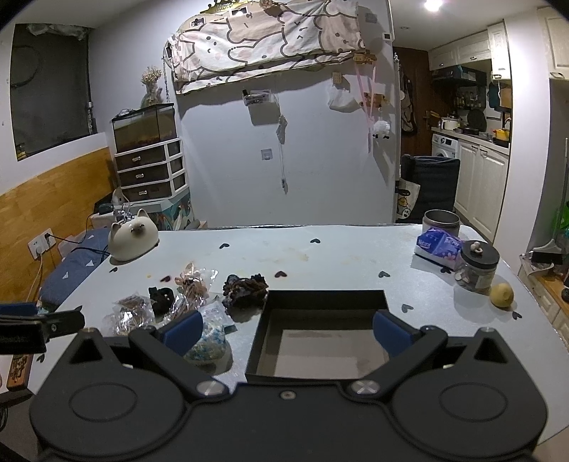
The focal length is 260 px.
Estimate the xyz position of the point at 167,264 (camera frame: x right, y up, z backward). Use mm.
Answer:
(-346, -48, -686)

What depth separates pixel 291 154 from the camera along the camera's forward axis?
130.7cm

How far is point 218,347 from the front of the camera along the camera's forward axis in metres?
0.39

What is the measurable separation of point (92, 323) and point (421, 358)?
25.92 inches

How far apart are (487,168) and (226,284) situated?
7.587 feet

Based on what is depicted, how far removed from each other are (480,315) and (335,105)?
1120mm

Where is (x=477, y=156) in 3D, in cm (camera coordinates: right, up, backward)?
(171.7, 83.4, -188.5)

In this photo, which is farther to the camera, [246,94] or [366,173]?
[366,173]

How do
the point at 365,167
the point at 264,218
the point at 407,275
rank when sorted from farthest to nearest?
the point at 264,218
the point at 365,167
the point at 407,275

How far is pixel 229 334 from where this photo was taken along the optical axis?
18.02 inches

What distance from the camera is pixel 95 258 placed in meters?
0.94

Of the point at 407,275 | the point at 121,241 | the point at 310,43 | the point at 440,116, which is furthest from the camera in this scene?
the point at 440,116

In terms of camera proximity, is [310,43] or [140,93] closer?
[310,43]

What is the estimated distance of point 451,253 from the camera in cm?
54.1

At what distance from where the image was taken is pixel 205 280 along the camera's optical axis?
0.60 meters

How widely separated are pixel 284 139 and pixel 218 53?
1.928 feet

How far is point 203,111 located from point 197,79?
185 mm

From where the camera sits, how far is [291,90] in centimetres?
113.6

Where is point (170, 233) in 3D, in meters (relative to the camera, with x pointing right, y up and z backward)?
(-0.418, 0.047, -0.860)

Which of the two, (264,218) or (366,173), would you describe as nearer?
(366,173)

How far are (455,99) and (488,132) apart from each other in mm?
790

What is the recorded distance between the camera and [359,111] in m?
1.15

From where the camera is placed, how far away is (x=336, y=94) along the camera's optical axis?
1.12 m
